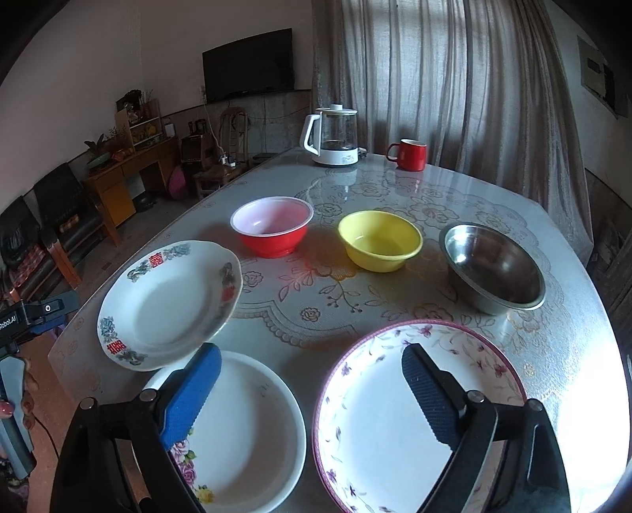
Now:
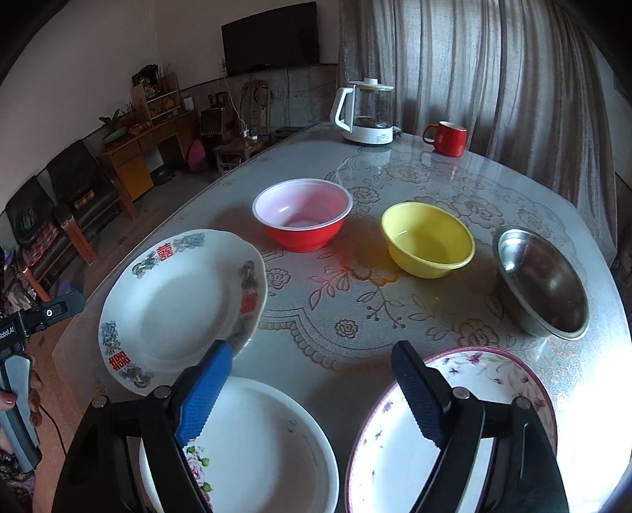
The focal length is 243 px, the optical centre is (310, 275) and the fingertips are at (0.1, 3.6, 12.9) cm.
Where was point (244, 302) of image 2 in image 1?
[223, 294]
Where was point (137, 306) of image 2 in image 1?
[132, 305]
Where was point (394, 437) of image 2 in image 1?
[355, 399]
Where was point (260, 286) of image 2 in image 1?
[237, 282]
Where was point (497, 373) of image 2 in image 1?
[451, 344]
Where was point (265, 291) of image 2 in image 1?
[241, 287]
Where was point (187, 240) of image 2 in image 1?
[175, 249]
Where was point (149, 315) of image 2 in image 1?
[142, 311]
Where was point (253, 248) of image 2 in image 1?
[231, 253]
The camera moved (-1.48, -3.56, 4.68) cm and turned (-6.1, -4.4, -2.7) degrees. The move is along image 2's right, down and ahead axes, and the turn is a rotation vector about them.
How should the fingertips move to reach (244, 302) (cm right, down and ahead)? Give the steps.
Match in image 1: (223, 294)
Lens distortion: small
Corrected for the turn = (223, 294) rotated by (6.1, 4.4, 2.7) degrees = (243, 264)
Disparity in y = 264 − 302 = -38 px
Pixels from centre = 264 − 275 = -11 px
Depth = (focal length × move down − pixels from centre × move ahead) ÷ disparity = (243 × (-3.56) − (-11) × 4.68) ÷ (-38) = (-865.08 − (-51.48)) ÷ (-38) = -813.6 ÷ (-38) = 21.4 cm
Right of the camera ≈ -6.1 cm
Down from the camera ≈ 2.4 cm
Offset = (right, down, depth) − fingertips = (-6.1, 2.4, 21.4) − (0.1, 3.6, 12.9) = (-6.2, -1.2, 8.5) cm
Between the fingers? no
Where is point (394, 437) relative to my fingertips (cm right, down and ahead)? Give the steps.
Match in image 1: (355, 399)
Lens distortion: too large to triangulate
Estimated depth ≈ 15.0 cm
Right of the camera ≈ 6.4 cm
Down from the camera ≈ 12.5 cm
Offset = (right, down, depth) − fingertips = (6.4, 12.5, 15.0) − (0.1, 3.6, 12.9) = (6.3, 8.9, 2.1) cm
Between the fingers? no
